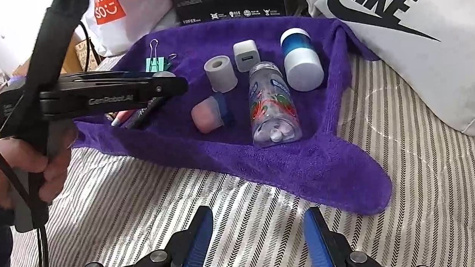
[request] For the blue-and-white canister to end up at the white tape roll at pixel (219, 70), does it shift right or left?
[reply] left
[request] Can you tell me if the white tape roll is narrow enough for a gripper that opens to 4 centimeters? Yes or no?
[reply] Yes
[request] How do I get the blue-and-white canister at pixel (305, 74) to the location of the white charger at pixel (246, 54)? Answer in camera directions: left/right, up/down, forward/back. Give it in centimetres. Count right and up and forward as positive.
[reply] -5.6, +3.7, +3.7
